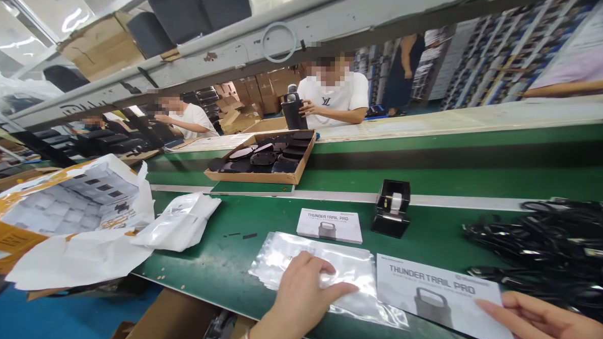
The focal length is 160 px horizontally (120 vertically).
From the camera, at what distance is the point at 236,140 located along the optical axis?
3.547 ft

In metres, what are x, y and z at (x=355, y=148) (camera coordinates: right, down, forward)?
(0.228, -0.122, 0.740)

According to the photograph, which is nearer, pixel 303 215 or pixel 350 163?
pixel 303 215

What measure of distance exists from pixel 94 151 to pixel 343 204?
92.87 inches

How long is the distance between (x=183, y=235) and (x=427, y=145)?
35.16 inches

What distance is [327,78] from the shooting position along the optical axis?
2.678 feet

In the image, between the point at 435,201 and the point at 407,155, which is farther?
the point at 407,155

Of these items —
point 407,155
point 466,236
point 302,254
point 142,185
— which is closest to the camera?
point 302,254

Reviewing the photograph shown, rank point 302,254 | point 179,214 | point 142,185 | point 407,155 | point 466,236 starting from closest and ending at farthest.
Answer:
1. point 302,254
2. point 466,236
3. point 179,214
4. point 142,185
5. point 407,155

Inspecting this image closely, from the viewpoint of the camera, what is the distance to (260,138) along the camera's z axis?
84.0 centimetres

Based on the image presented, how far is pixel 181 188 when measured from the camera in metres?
0.61

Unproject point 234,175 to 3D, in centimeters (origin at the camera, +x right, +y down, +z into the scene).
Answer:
(-21.8, 2.5, 48.8)

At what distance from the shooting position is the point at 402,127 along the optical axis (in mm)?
803

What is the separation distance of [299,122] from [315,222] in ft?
2.30

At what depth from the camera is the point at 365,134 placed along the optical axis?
813 millimetres

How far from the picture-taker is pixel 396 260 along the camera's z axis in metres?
0.28

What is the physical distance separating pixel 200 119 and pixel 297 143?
1239 millimetres

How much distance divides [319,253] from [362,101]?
1.01 m

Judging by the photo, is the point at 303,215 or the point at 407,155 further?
the point at 407,155

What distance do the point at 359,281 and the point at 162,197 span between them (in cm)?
71.0

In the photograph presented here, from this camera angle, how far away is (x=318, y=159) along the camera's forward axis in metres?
0.76

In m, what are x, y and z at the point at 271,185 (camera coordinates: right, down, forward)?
(-0.099, 0.066, 0.502)

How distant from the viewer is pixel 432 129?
0.75 m
